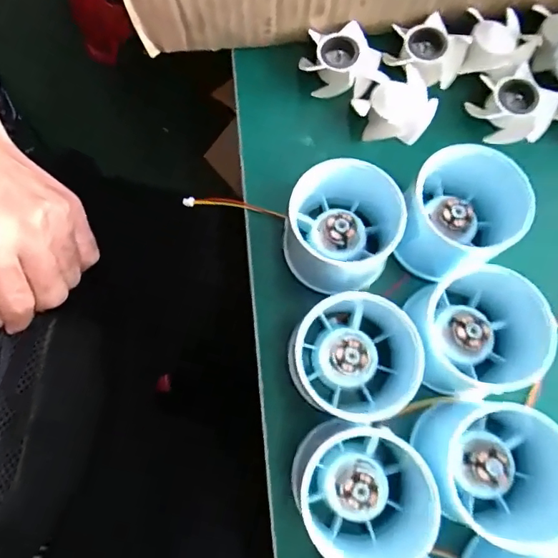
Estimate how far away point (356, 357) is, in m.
0.199
